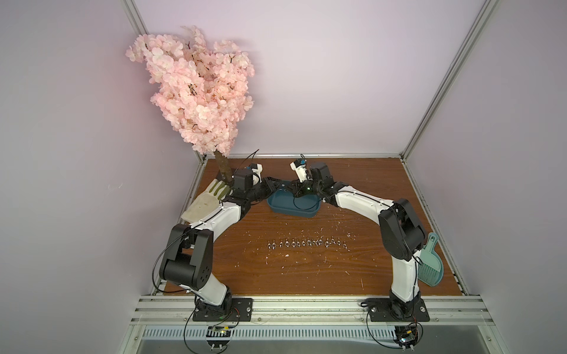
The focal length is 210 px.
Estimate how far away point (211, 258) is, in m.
0.497
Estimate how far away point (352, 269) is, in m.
0.838
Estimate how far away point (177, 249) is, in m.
0.467
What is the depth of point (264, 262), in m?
0.857
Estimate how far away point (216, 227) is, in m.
0.533
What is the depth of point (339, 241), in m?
0.905
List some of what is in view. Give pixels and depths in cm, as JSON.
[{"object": "pink artificial blossom tree", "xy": [205, 94], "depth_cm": 73.0}]
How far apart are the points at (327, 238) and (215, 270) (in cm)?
46.8
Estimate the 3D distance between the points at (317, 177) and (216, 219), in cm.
36.1
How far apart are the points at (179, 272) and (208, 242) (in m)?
0.083
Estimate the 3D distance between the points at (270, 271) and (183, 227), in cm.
46.6
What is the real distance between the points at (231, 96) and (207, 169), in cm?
56.6
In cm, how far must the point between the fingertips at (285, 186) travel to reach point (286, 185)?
1.1
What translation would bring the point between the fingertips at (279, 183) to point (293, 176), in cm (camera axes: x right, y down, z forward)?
5.6, -2.9, -5.0
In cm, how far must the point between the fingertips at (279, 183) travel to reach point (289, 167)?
8.6
